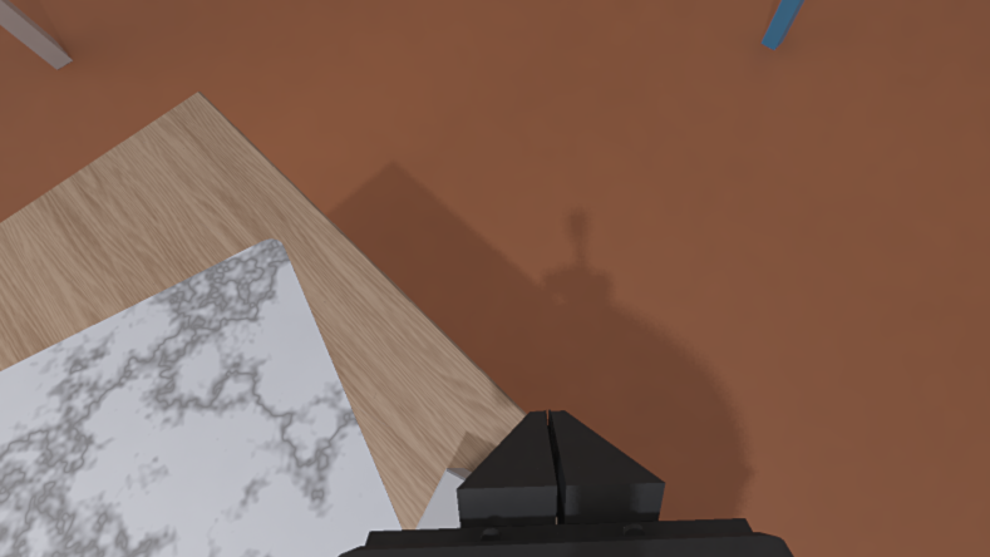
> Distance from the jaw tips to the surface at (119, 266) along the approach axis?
23 cm
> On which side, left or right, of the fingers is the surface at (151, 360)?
left
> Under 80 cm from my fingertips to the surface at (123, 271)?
yes
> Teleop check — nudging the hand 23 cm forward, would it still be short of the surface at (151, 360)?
no
